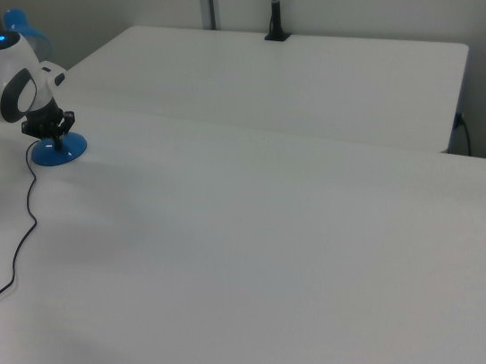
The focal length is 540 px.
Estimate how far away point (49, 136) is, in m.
1.32
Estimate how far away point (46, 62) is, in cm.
123.8
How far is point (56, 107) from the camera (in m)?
1.25
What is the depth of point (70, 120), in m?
1.29
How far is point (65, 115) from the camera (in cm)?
128.6
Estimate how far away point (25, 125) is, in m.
1.29
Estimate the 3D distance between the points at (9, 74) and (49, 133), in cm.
28.0
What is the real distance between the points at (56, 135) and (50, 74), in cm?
18.1
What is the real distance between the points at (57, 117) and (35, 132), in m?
0.07
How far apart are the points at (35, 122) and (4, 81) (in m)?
0.20
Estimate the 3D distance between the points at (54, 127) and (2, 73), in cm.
26.2
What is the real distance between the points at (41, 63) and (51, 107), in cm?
10.3
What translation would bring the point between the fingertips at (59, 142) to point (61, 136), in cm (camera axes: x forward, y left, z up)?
-2.9, -1.2, 1.5
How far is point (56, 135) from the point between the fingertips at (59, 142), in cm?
4.7
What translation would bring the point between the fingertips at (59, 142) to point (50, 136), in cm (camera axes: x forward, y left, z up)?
-4.6, 1.0, 1.5
